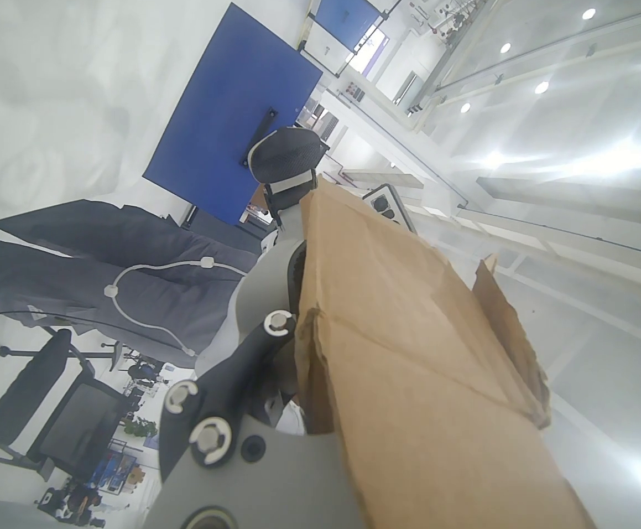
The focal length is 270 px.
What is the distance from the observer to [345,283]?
8.2 centimetres

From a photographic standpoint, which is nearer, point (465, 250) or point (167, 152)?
point (167, 152)

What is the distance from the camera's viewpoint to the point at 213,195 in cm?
60.2

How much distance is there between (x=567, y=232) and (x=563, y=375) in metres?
2.350

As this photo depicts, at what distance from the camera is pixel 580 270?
168.16 inches

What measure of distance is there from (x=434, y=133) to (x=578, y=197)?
3.247 m

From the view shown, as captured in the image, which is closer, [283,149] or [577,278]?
[283,149]

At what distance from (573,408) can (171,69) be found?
5714mm

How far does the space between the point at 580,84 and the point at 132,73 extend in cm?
591.0

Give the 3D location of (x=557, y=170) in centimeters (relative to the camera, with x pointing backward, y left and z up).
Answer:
(-424.6, -390.2, 154.3)

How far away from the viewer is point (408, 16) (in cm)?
533.0

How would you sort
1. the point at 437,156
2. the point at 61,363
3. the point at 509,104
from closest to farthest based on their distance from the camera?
the point at 61,363 < the point at 509,104 < the point at 437,156

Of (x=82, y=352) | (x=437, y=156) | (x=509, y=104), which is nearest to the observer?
(x=82, y=352)

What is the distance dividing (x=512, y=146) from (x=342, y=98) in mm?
3497

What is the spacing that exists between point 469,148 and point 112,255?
21.930ft

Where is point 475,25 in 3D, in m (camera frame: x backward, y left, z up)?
(-4.680, -2.896, 4.462)

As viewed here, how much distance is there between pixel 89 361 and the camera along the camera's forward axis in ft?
4.474

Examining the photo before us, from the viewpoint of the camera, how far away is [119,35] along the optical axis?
0.754 ft

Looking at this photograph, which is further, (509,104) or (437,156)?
(437,156)

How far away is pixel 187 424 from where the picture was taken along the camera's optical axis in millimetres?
64

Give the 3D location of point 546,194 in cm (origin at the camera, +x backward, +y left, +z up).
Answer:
(-471.7, -409.2, 126.7)

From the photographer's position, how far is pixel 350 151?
23.089ft

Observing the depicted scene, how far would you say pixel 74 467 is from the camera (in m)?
1.089
